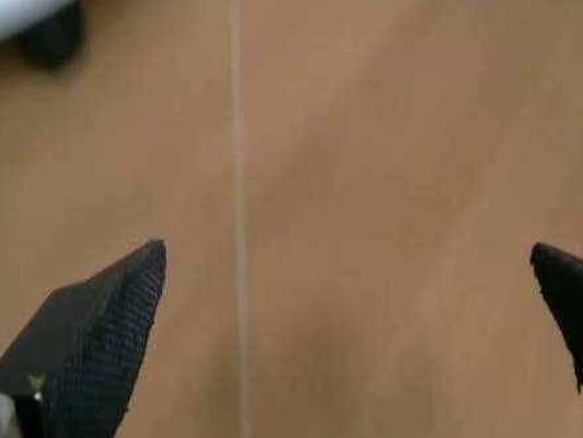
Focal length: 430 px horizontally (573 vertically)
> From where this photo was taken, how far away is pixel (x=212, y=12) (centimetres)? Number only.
47.1
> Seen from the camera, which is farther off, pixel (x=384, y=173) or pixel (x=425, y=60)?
pixel (x=425, y=60)
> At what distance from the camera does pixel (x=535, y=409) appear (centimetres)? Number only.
27.7
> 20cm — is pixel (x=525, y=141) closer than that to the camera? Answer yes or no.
no
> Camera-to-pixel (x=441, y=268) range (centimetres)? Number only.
32.6
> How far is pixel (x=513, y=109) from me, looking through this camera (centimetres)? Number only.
38.9
